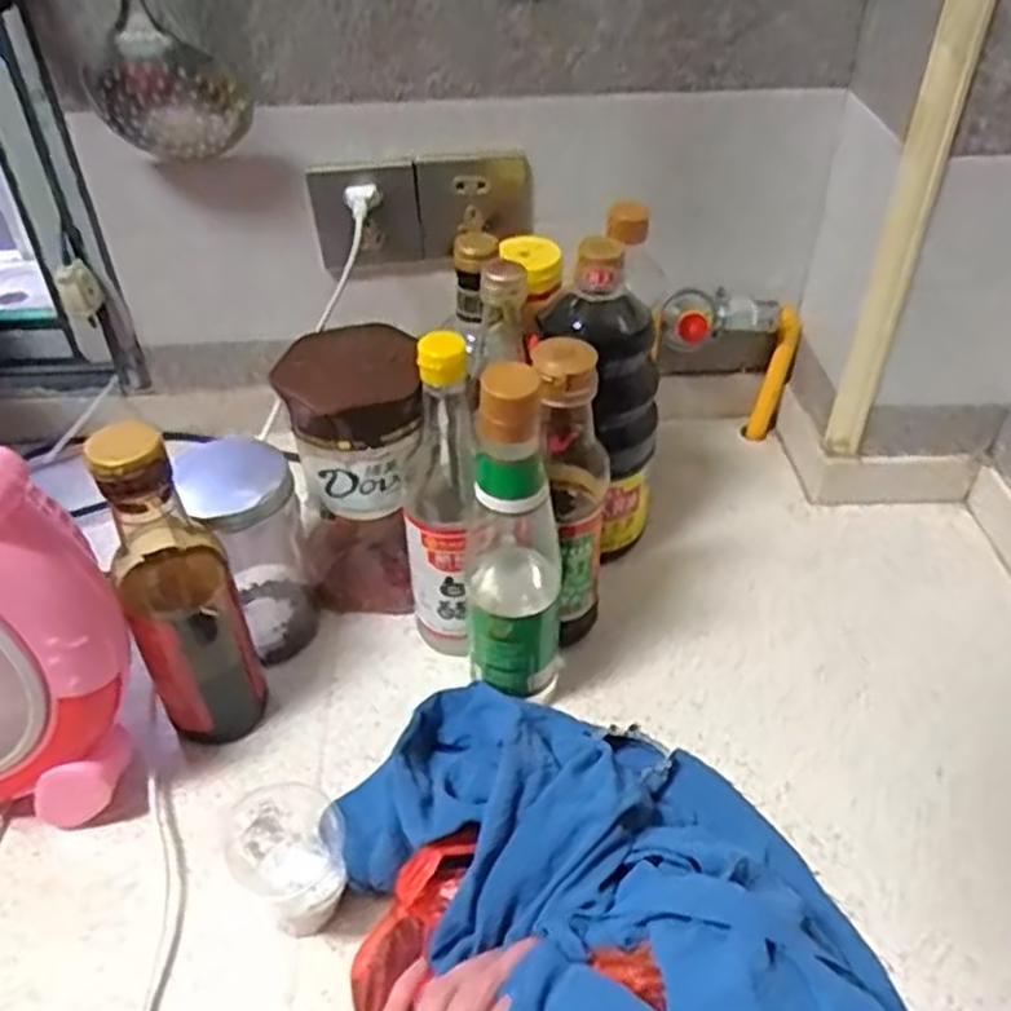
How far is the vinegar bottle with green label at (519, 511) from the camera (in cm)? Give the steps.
Edges: (513, 361), (513, 696)
Real size ≈ 20.7 cm
Apparent size = 696 - 361 = 335 px
Focal length ≈ 900 px
Distance from the camera = focal length * real size / apparent size = 900 * 20.7 / 335 = 55.6 cm
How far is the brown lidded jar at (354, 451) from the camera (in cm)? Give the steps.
Edges: (339, 326), (371, 614)
Real size ≈ 21.6 cm
Apparent size = sqrt((371 - 339)^2 + (614 - 326)^2) = 290 px
Distance from the camera = focal length * real size / apparent size = 900 * 21.6 / 290 = 67.0 cm
